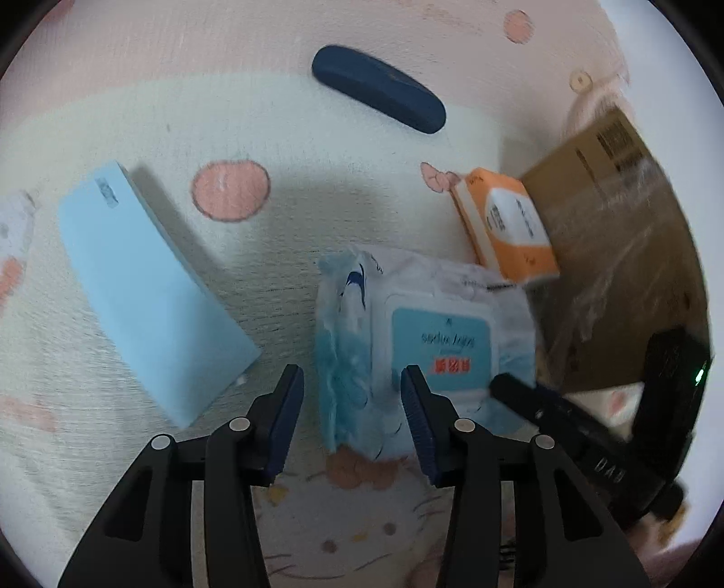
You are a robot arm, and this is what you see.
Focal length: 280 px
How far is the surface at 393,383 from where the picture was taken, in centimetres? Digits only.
12.5
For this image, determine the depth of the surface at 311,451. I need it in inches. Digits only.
5.7
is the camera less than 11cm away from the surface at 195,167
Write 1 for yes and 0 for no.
0
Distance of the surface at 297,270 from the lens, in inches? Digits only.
6.7
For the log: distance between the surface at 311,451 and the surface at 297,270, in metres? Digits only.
0.111
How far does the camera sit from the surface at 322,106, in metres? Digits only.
0.216
